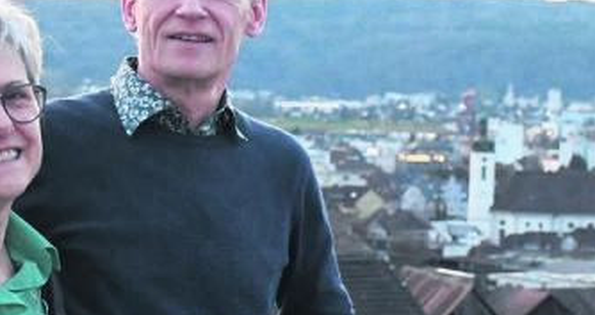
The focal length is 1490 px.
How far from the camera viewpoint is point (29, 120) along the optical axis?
1726 mm

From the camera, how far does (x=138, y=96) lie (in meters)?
2.06

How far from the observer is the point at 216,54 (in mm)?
2086

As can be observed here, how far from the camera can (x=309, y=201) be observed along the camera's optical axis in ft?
7.44

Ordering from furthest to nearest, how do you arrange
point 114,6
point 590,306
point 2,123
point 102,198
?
1. point 590,306
2. point 114,6
3. point 102,198
4. point 2,123

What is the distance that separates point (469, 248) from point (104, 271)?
3020 inches

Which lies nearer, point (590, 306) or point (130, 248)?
point (130, 248)

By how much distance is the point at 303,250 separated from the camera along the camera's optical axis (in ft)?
7.46

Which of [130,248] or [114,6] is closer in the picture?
[130,248]

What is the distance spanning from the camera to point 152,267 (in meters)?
1.98

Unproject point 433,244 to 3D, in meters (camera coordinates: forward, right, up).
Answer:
(67.17, 6.15, -3.94)

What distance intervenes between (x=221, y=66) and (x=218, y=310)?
0.34 meters

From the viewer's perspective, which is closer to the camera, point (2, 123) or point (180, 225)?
point (2, 123)

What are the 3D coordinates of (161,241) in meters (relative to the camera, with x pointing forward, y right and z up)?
(1.99, -0.18, -0.11)

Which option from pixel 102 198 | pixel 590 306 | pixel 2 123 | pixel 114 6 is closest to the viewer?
pixel 2 123

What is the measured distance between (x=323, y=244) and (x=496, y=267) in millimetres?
64433

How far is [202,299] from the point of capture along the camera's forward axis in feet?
6.61

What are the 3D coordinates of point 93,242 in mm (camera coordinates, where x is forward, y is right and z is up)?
(1967, -268, -113)

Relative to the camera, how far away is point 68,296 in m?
1.97

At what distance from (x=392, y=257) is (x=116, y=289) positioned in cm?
4686

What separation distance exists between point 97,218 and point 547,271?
69800mm

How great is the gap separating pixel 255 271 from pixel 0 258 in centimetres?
44

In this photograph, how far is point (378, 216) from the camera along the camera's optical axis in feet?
229
